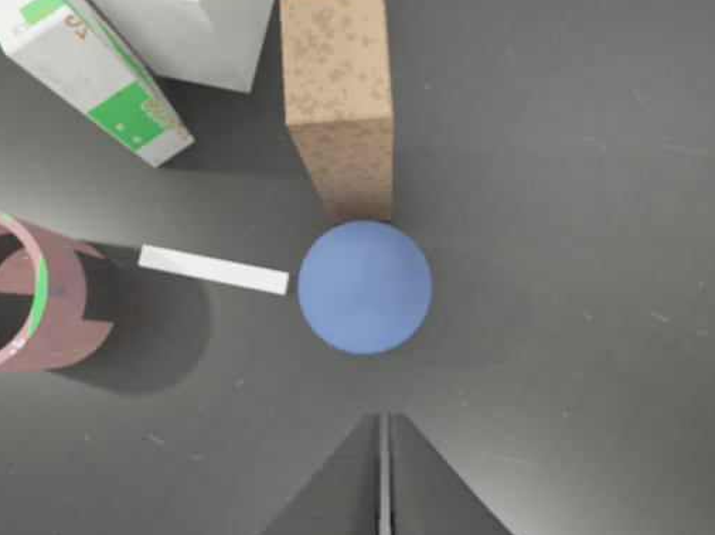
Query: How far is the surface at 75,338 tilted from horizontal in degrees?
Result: 89°.
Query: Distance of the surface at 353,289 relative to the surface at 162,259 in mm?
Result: 114 millimeters.
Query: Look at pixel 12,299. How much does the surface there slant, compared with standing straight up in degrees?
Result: 90°.
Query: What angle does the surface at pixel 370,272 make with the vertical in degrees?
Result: 81°.
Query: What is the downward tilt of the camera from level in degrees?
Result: 79°.
